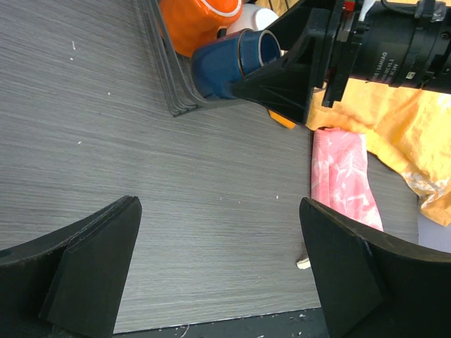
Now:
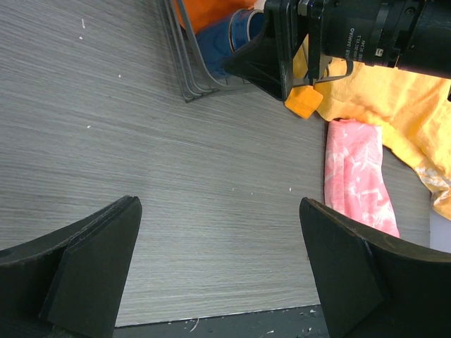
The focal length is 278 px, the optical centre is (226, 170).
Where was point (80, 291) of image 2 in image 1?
on the gripper
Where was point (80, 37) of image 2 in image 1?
[71, 58]
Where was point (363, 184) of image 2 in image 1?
[349, 191]
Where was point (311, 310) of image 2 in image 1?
[301, 315]
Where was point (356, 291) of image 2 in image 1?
on the gripper
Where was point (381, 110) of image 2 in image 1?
[364, 118]
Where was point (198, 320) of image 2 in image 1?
[188, 326]
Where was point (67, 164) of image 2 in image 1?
[59, 179]
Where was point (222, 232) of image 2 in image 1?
[210, 240]
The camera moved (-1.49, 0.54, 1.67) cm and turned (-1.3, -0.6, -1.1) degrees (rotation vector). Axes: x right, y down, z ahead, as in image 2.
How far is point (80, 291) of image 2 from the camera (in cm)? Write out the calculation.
In image 1: it moves with the camera, so can't triangulate
Estimated depth: about 8.7 cm
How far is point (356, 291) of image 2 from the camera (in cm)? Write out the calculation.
In image 1: it moves with the camera, so can't triangulate
Estimated depth: about 8.9 cm
